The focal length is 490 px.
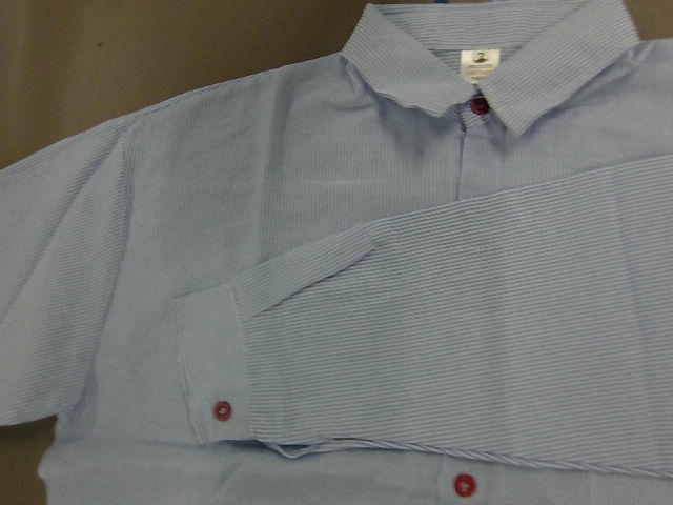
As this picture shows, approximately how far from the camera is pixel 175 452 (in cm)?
32.4

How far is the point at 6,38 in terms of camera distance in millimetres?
424

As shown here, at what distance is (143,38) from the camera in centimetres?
39.4

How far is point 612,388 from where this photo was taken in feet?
0.920

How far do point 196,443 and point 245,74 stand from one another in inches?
10.53

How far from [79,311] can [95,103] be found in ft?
0.549

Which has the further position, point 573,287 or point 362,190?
point 362,190

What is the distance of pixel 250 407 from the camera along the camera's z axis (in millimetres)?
320

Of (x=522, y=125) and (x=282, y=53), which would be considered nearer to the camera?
(x=522, y=125)

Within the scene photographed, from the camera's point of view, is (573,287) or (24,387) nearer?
(573,287)

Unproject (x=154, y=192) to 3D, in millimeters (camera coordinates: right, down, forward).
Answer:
(-138, -44, 365)

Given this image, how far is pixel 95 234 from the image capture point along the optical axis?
1.206 ft

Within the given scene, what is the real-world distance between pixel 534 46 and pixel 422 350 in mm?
213

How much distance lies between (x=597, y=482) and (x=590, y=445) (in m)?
0.020

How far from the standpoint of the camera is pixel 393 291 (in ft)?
1.038

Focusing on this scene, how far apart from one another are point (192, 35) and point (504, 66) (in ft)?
0.784

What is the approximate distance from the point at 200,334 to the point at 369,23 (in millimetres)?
251

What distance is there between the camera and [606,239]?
29.7cm

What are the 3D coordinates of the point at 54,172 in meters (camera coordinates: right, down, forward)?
(-0.226, -0.063, 0.387)

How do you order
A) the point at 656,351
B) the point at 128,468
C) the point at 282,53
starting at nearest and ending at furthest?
1. the point at 656,351
2. the point at 128,468
3. the point at 282,53

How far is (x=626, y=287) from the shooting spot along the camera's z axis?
290mm

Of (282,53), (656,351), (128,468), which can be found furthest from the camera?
(282,53)

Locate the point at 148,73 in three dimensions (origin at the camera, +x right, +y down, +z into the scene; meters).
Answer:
(-0.151, -0.142, 0.387)
